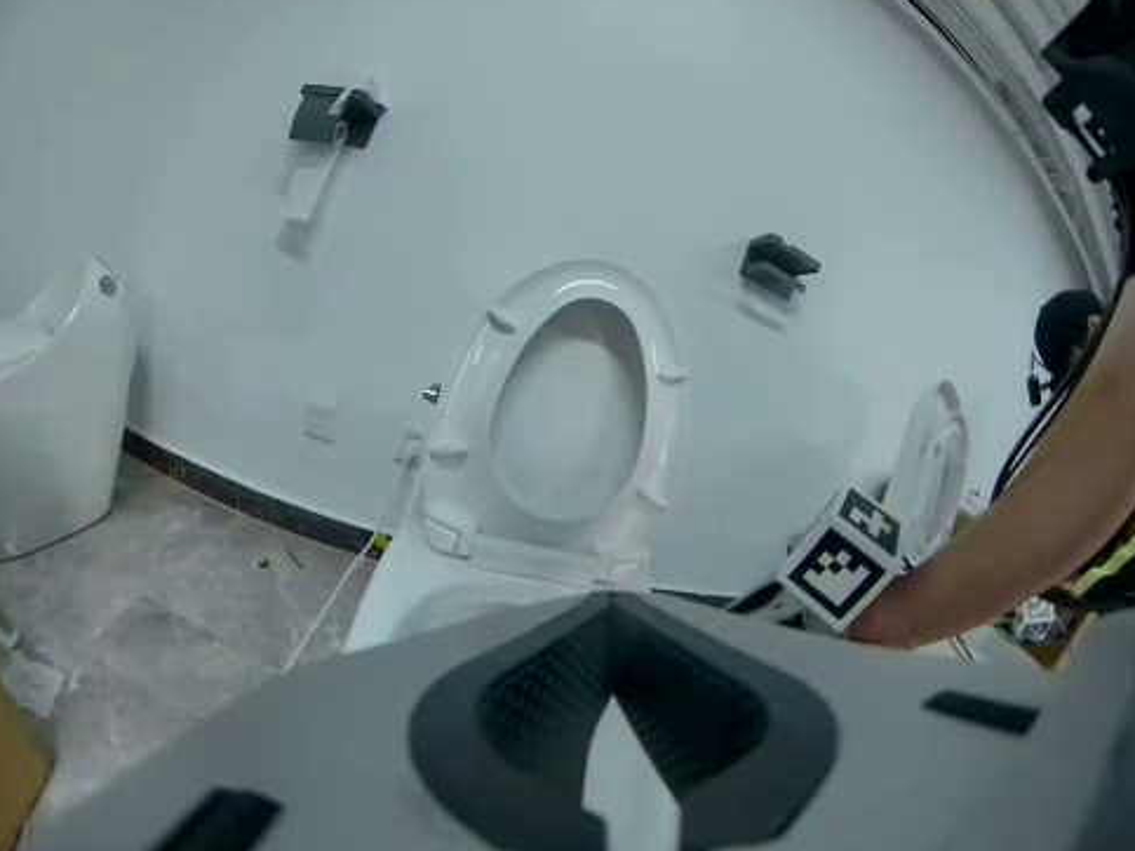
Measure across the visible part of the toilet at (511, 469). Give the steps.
Real size ≈ 33.9 cm
Opposite edges: (433, 439), (656, 526)
Size in the image = √((656 − 433)² + (526 − 439)²) = 239 px
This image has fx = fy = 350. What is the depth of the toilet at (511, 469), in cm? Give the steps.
Depth = focal length × real size / size in the image = 350 × 33.9 / 239 = 49.6 cm
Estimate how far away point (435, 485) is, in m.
0.436
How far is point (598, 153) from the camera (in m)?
0.720
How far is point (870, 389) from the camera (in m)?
1.037
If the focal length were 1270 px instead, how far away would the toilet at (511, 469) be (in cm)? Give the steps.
Depth = focal length × real size / size in the image = 1270 × 33.9 / 239 = 180.1 cm
